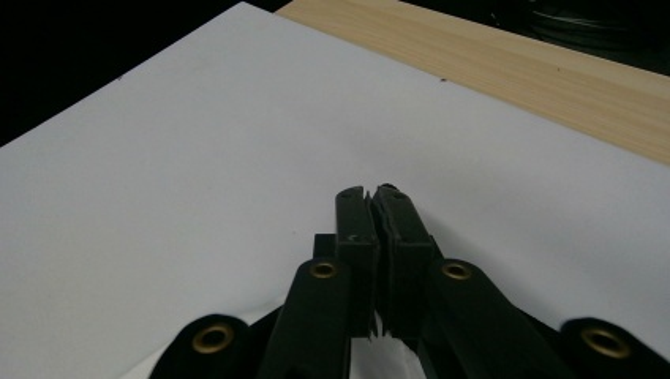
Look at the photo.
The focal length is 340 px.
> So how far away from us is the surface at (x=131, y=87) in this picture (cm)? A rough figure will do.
25 cm
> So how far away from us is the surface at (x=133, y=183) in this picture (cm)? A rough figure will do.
19 cm
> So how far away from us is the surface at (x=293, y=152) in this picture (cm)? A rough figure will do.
19 cm
